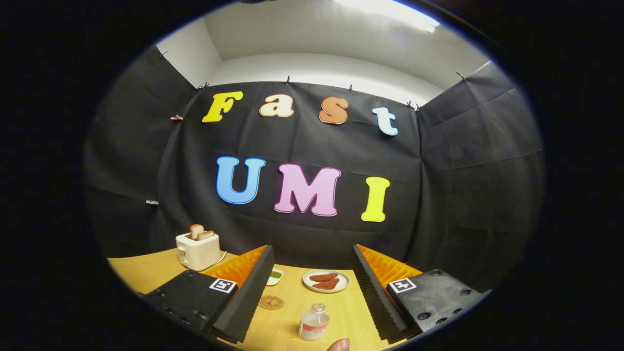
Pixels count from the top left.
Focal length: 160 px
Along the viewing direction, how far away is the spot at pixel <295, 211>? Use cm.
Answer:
84.7
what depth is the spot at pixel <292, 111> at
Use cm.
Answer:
96.0
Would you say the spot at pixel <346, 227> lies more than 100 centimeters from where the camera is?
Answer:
no
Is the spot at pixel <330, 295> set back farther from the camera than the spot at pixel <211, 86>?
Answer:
no
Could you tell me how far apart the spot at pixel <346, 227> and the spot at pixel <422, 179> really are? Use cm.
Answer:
63.6
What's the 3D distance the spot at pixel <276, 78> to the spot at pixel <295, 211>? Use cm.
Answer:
125.3
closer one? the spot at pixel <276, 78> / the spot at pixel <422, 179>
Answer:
spot at pixel <422, 179>
